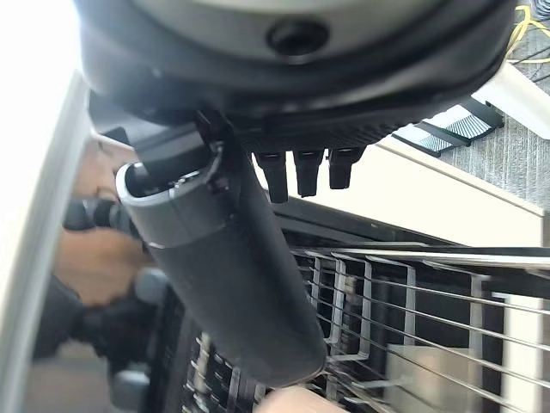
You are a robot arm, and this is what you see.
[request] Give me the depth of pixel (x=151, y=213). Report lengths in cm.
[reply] Roughly 6.0 centimetres
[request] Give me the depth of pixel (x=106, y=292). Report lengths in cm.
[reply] Roughly 21.7 centimetres
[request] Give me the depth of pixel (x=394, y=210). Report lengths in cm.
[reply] Roughly 36.1 centimetres
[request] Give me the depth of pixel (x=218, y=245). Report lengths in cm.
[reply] Roughly 6.7 centimetres
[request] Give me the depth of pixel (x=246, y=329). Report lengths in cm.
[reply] Roughly 8.1 centimetres
